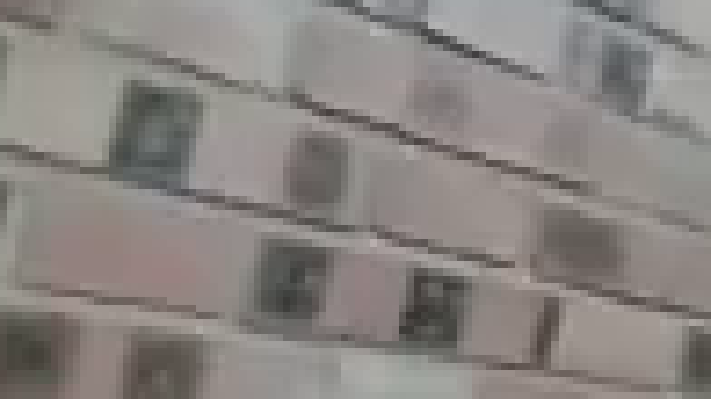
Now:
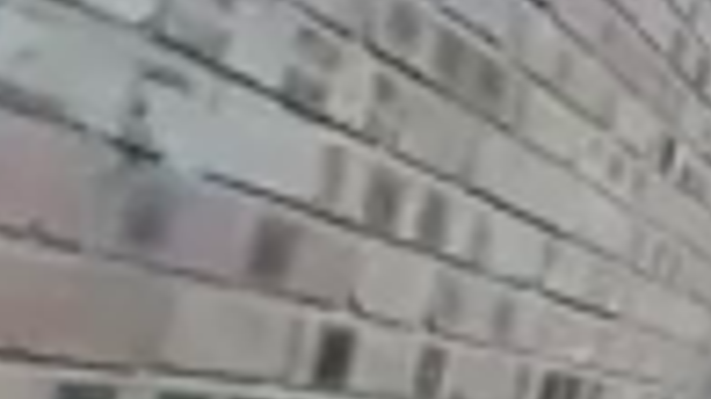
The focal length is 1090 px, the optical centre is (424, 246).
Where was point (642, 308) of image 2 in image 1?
out of view
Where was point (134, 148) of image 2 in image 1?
out of view
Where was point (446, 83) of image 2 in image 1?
out of view
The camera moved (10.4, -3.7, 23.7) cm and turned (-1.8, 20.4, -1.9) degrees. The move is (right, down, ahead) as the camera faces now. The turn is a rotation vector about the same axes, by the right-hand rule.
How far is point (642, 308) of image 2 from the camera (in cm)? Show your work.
Match in image 1: out of view, so can't triangulate
Estimated depth ≈ 129.4 cm
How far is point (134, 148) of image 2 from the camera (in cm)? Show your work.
Match in image 1: out of view, so can't triangulate
Estimated depth ≈ 59.1 cm
